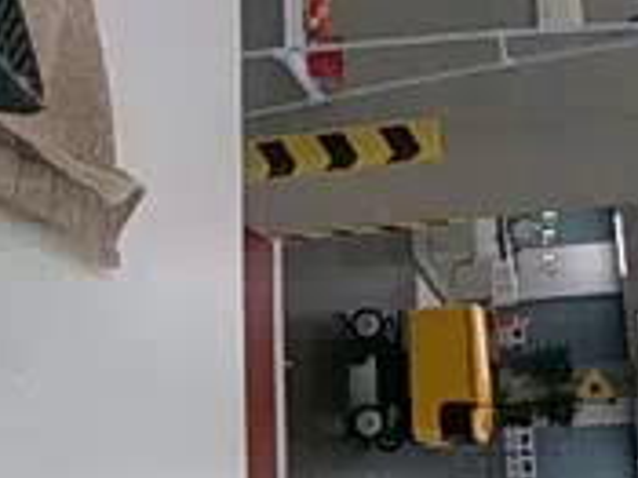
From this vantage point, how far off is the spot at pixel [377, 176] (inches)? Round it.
98in
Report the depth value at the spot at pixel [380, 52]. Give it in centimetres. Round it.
238cm
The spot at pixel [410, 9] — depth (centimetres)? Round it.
242cm
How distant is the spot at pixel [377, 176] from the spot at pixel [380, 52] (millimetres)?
371mm
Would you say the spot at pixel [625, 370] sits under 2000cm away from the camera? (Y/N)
Y
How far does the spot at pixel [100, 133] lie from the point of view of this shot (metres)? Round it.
0.47m
